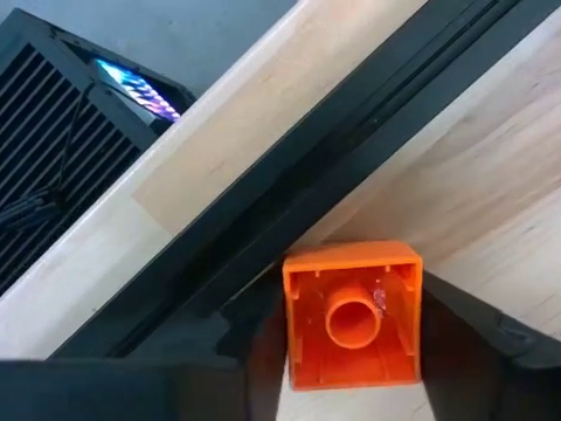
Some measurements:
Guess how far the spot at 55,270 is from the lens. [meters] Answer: Looks like 0.109 m.
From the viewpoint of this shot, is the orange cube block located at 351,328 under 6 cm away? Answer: No.
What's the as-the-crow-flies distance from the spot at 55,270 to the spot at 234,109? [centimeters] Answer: Straight line: 6.6 cm.
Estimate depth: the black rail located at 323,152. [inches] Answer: Maybe 3.6 in.
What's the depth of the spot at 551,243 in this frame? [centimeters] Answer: That's 10.0 cm.
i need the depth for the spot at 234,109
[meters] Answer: The camera is 0.096 m from the spot at 234,109.
